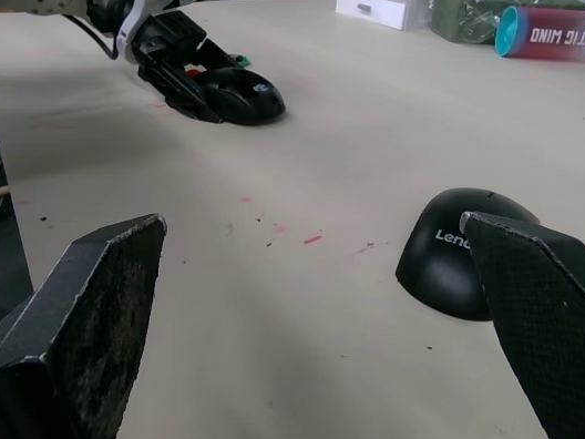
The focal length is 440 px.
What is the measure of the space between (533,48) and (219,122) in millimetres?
478

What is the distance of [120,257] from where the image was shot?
0.248 feet

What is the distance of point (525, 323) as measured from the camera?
0.08m

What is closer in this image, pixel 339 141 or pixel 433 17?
pixel 339 141

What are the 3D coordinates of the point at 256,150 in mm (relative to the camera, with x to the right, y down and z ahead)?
(-27, -51, 317)

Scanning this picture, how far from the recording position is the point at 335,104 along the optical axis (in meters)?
0.41

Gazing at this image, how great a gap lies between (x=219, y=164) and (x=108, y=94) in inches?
6.86

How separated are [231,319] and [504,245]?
122mm

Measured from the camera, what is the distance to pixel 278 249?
0.23m

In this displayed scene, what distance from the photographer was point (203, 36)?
14.97 inches

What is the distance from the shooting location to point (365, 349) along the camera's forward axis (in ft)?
0.58

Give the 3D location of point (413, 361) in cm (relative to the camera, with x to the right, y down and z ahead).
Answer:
(4.6, 5.5, 17.2)

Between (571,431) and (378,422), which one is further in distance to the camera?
(378,422)

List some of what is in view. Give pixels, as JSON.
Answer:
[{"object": "cover", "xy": [461, 253]}]

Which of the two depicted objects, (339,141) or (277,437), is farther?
(339,141)

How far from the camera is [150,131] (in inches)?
13.02

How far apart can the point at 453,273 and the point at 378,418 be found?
0.242 feet

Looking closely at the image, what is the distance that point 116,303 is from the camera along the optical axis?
0.07 metres
